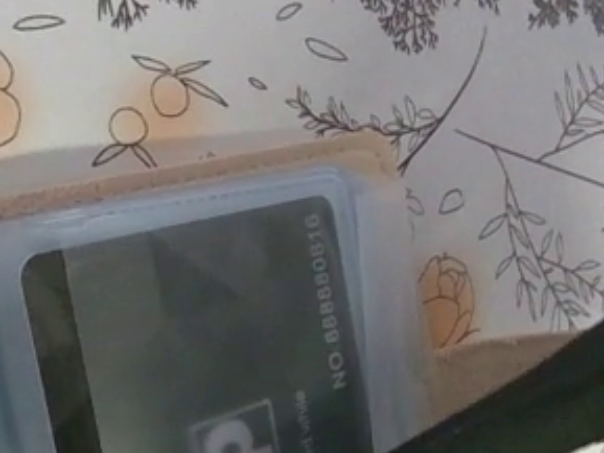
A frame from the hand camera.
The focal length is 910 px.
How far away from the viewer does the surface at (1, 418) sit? Somewhere near 0.109m.
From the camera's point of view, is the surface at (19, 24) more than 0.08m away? Yes.
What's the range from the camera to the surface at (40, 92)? Somewhere near 0.125m.
